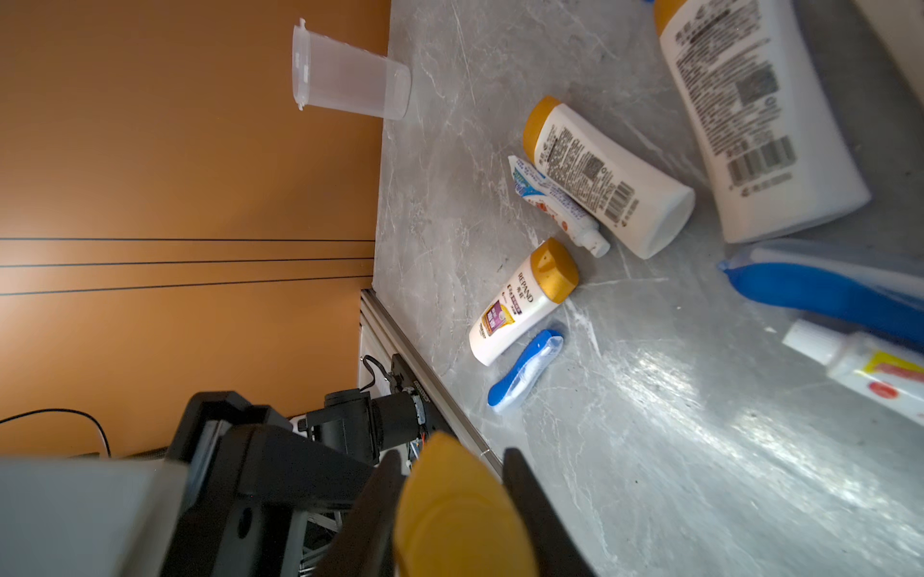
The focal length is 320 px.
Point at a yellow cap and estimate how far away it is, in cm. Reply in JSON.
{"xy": [553, 263], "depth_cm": 21.6}
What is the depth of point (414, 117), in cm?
43.6
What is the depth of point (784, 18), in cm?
11.8
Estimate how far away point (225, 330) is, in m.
0.583
